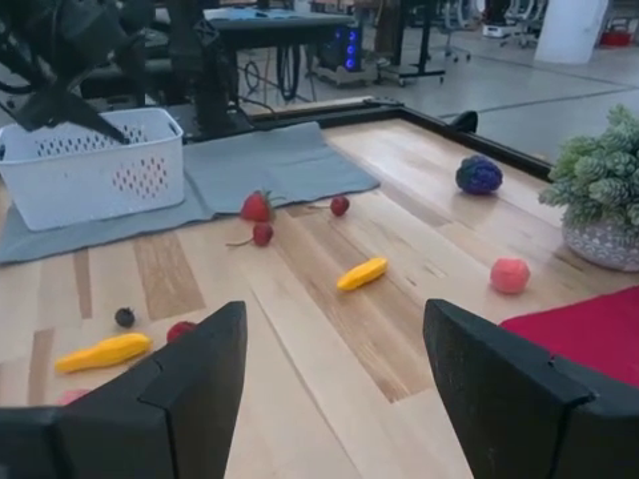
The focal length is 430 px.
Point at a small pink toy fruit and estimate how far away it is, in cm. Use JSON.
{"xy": [511, 273], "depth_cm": 37.4}
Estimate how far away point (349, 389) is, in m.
0.294
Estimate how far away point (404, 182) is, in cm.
58.5
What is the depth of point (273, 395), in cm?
28.9
